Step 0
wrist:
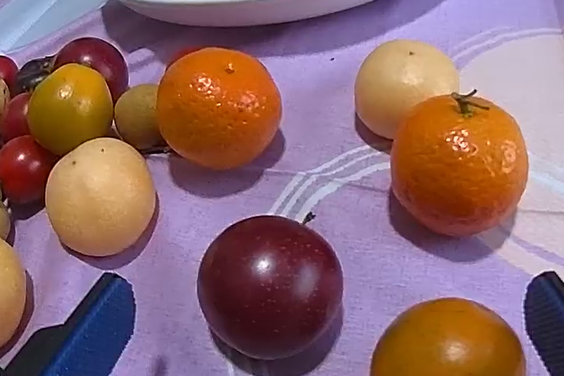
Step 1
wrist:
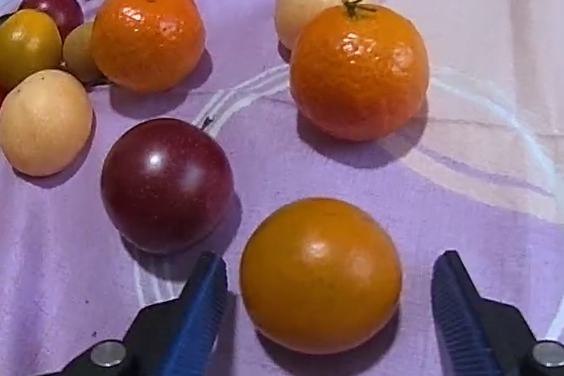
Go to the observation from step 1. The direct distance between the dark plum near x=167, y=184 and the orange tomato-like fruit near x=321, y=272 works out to 2.0in.
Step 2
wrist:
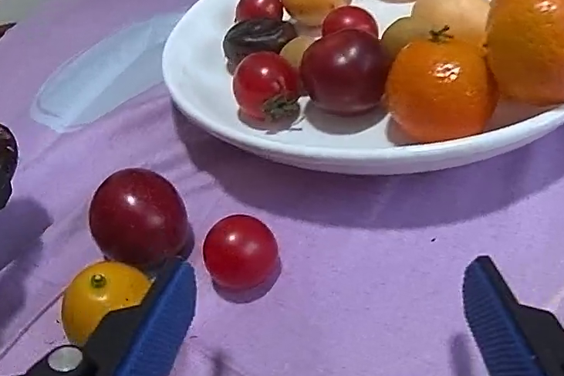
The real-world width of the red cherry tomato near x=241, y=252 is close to 1.1in.
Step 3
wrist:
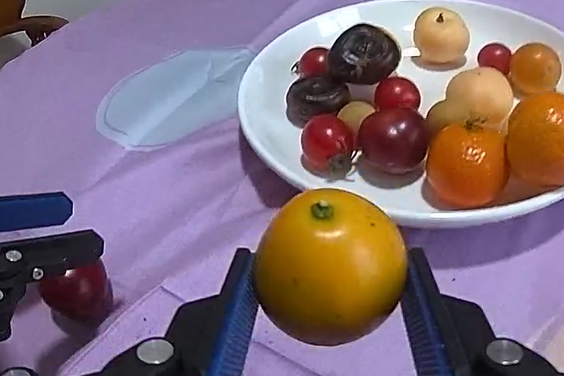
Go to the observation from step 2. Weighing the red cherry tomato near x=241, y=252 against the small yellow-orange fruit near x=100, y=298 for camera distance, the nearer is the small yellow-orange fruit.
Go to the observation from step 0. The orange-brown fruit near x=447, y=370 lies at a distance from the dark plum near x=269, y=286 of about 1.9in.
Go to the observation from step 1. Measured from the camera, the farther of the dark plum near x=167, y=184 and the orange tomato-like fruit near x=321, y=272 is the dark plum.
